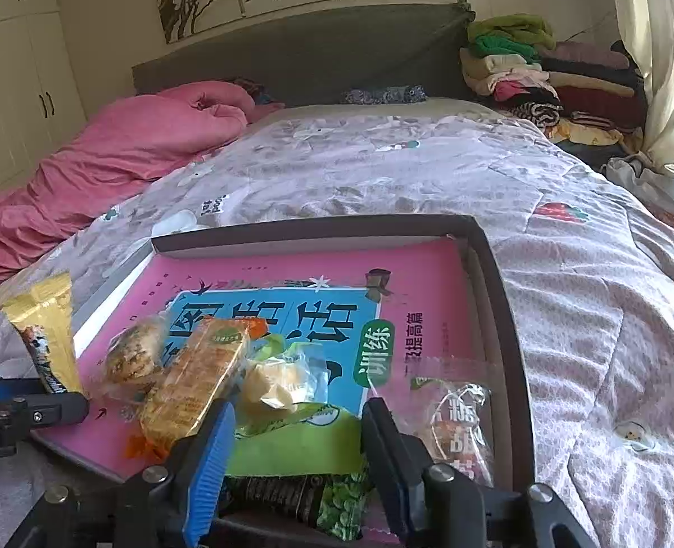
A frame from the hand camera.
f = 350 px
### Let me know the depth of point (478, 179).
Approximately 0.433 m

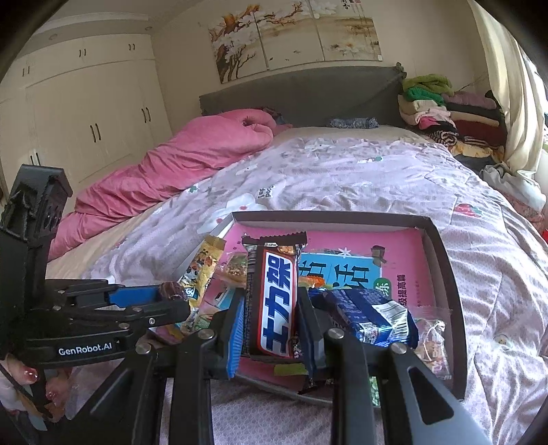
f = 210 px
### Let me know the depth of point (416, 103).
Approximately 1.018 m

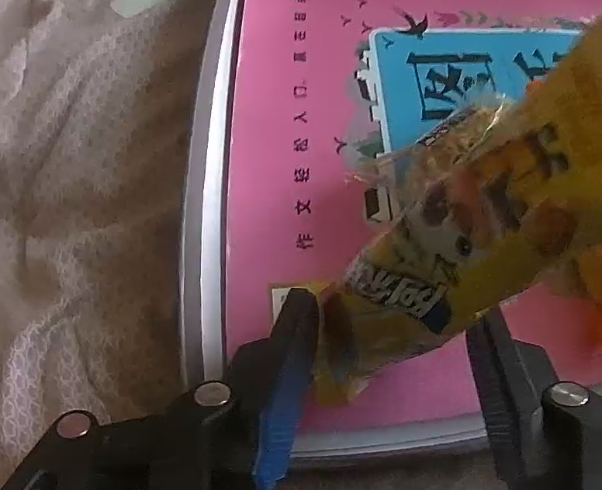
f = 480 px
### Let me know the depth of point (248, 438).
Approximately 0.076 m

